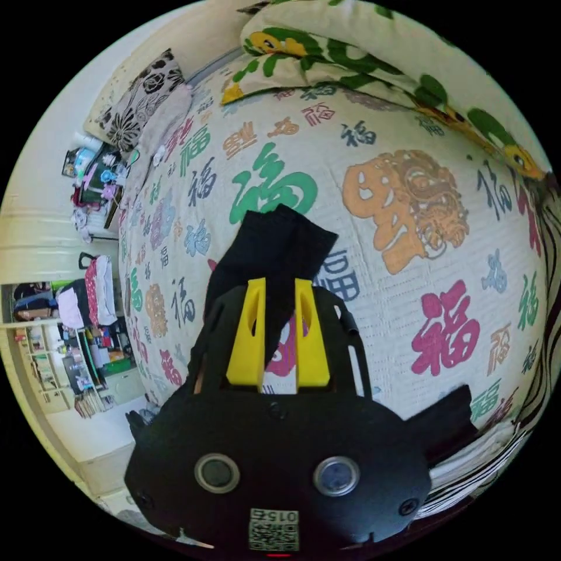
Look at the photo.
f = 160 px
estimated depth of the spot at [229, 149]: 243 millimeters
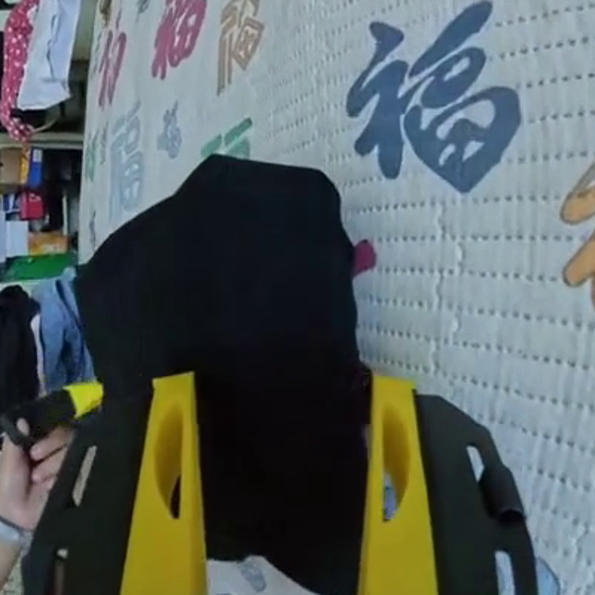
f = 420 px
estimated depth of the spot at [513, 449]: 119 millimeters
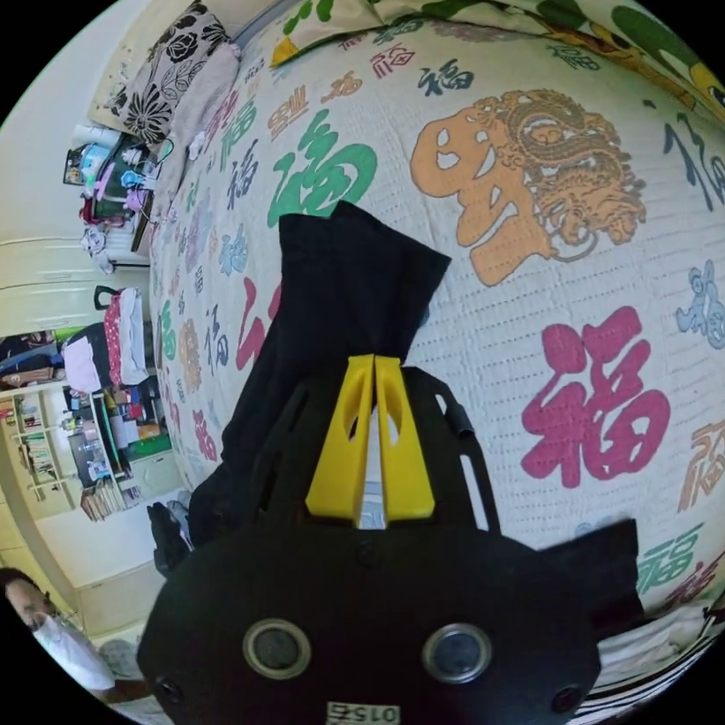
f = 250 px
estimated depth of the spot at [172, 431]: 683 millimeters
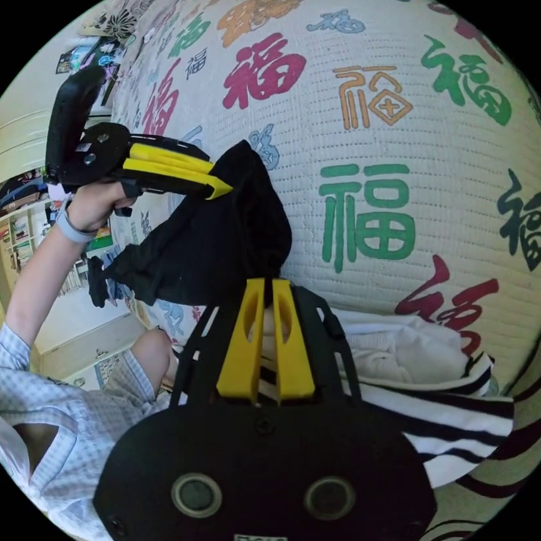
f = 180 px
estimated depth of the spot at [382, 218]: 130 millimeters
